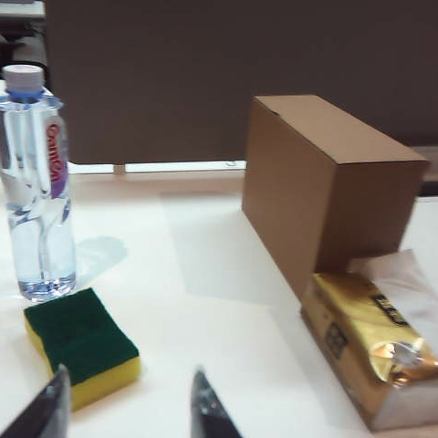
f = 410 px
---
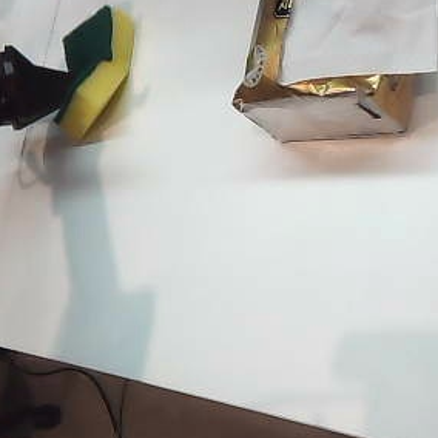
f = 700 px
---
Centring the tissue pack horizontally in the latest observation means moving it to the left.
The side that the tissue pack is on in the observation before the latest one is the right.
